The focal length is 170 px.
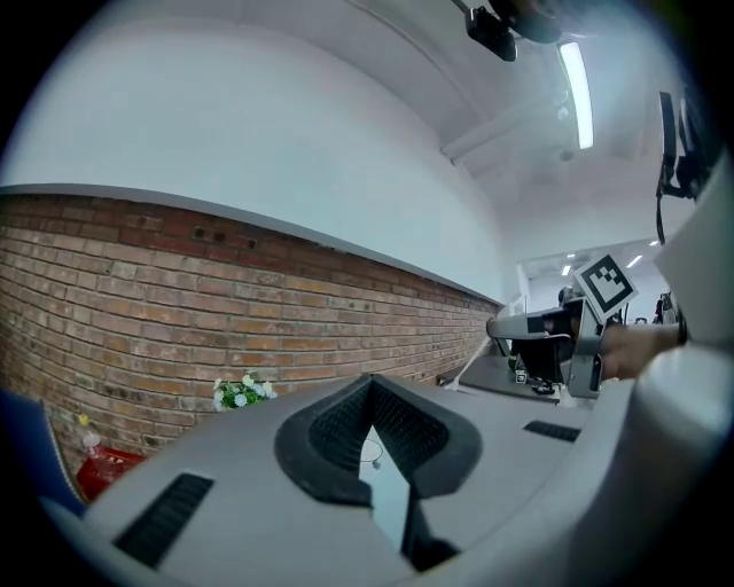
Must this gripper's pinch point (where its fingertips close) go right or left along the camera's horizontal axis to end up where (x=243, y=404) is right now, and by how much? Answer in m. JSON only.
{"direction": "left", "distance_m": 0.349}

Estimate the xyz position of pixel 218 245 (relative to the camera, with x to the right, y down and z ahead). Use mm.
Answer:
(-501, -154, 470)

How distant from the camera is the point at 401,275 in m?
0.98

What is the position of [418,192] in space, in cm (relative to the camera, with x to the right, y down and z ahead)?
(31.5, -61.0, 95.1)

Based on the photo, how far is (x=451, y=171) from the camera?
1385 mm

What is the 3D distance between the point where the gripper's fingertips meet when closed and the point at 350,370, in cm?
68.9

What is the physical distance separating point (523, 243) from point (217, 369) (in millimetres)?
3538

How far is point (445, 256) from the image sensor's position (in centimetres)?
105.5

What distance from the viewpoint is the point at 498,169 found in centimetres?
166.5

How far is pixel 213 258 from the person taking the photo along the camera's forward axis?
46.0 centimetres

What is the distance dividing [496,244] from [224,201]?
280.5 cm

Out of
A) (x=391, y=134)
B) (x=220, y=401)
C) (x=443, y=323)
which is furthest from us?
(x=443, y=323)

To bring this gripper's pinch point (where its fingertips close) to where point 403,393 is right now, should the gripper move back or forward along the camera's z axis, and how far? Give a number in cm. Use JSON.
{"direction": "back", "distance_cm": 2.8}

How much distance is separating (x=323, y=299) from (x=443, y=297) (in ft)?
3.04

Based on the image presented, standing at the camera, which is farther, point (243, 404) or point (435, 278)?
point (435, 278)

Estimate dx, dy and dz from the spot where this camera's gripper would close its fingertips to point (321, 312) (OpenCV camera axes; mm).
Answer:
(-188, 31, 568)

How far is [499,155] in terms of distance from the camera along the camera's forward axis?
1456 millimetres

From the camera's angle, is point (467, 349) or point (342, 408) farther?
point (467, 349)

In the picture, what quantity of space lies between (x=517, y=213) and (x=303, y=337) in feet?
11.50

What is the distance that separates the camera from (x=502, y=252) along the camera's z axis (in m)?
2.31

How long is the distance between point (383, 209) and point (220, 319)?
78.3 centimetres

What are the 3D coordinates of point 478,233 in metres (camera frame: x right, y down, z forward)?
(1.187, -0.616, 1.593)

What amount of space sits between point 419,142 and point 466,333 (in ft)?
5.52

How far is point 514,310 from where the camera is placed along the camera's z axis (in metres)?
2.27

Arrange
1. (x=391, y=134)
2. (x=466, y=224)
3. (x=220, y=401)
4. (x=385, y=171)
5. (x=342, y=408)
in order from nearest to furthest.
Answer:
1. (x=342, y=408)
2. (x=220, y=401)
3. (x=385, y=171)
4. (x=391, y=134)
5. (x=466, y=224)

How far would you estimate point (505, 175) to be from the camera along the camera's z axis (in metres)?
1.74
